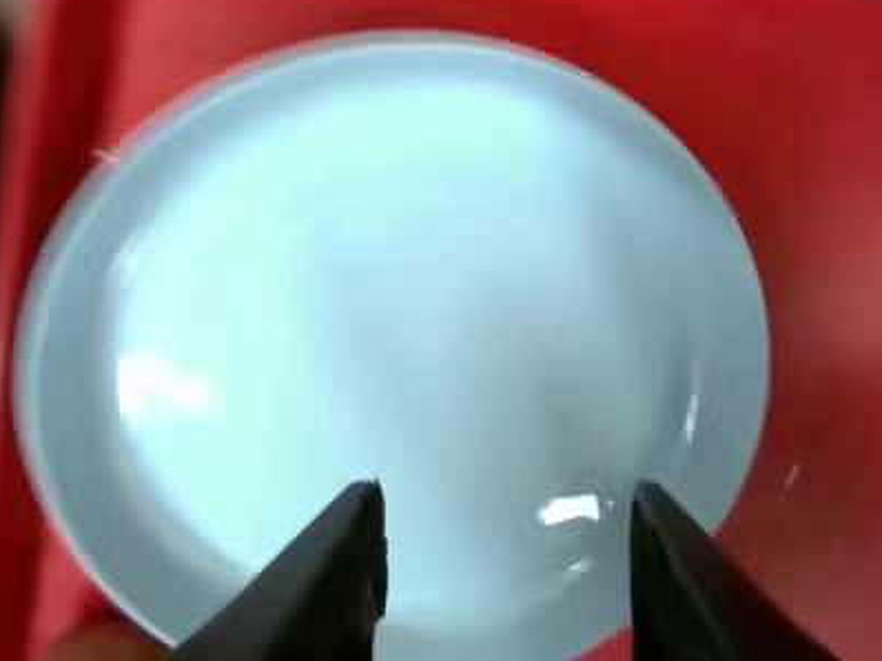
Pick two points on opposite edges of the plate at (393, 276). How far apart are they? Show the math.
Real size ≈ 18.5 cm
Edges: (18, 346), (767, 346)
Size in pixels = 767 - 18 = 749 px
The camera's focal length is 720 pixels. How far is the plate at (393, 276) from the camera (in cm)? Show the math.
Distance from the camera = focal length * real size / size in pixels = 720 * 18.5 / 749 = 17.8 cm
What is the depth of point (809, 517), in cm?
24.1
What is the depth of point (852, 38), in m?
0.195
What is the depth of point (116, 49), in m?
0.163
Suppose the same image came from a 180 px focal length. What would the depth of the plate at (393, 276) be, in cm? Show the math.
Distance from the camera = focal length * real size / size in pixels = 180 * 18.5 / 749 = 4.4 cm
